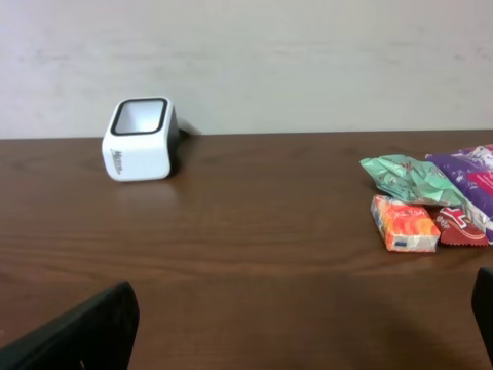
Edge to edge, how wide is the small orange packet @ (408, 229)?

Around 2.3 inches.

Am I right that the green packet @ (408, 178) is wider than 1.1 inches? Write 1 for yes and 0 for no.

1

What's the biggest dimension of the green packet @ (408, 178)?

Around 4.3 inches.

